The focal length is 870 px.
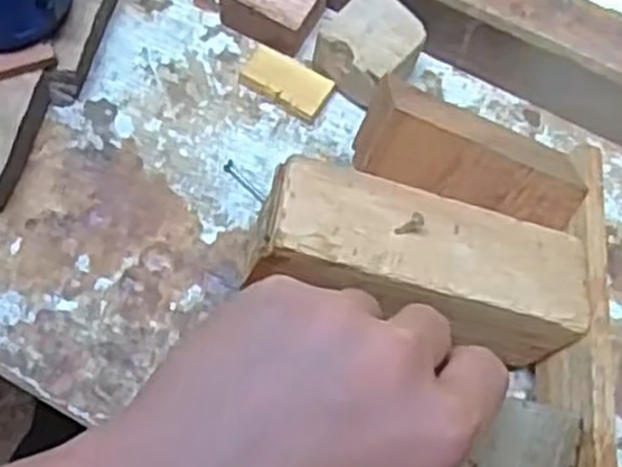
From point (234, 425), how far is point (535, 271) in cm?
15.0

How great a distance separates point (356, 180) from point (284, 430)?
0.12 meters

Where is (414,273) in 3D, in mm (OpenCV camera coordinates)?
(38, 15, 321)

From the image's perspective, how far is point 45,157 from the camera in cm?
39.9

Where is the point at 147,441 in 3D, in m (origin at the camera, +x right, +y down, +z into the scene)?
(-0.045, 0.056, 0.235)

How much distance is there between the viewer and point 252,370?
24.1cm

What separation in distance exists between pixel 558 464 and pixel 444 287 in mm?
73

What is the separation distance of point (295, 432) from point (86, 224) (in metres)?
0.19

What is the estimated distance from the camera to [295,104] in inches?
16.13

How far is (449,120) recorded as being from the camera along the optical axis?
345 mm

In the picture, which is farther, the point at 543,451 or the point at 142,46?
the point at 142,46

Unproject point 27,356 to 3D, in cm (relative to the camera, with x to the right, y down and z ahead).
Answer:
(-12.1, 5.2, 36.6)

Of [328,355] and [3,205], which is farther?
[3,205]

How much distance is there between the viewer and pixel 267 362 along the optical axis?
242 mm

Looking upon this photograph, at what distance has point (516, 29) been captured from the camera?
389mm

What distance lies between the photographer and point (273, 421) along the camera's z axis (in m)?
0.24

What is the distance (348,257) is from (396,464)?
9.6 cm

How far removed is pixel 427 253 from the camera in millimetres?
325

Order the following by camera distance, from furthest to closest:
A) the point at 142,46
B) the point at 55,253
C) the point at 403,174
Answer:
the point at 142,46, the point at 55,253, the point at 403,174

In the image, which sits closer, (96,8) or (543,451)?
(543,451)

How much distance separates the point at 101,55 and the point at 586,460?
0.28 meters

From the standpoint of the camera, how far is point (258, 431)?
0.23 meters

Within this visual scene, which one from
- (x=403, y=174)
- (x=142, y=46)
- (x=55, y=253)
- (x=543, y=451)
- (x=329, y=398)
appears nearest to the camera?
(x=329, y=398)
